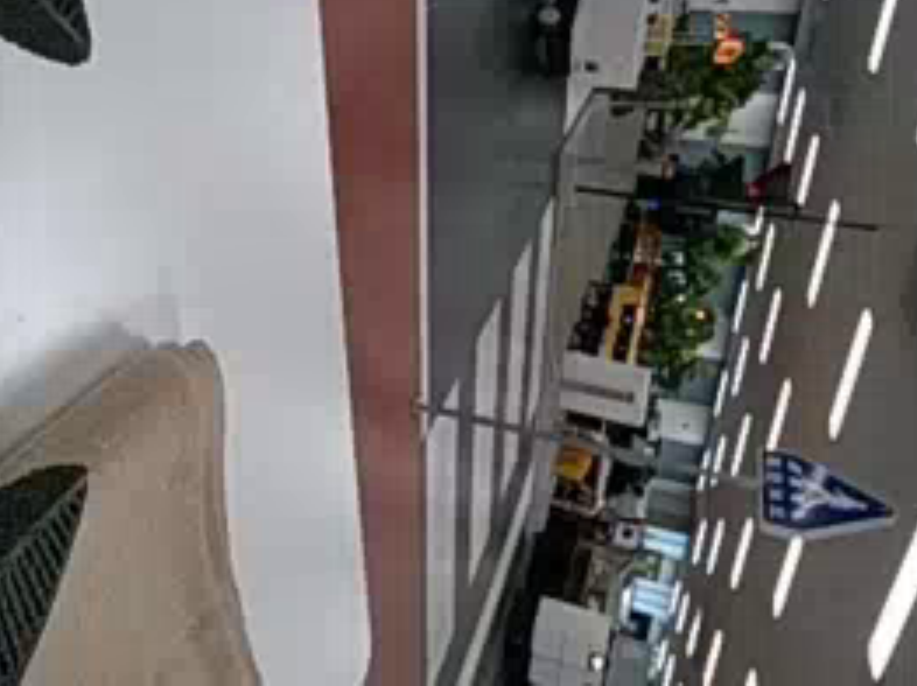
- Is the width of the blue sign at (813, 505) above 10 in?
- Yes
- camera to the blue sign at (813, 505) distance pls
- 291.0 cm
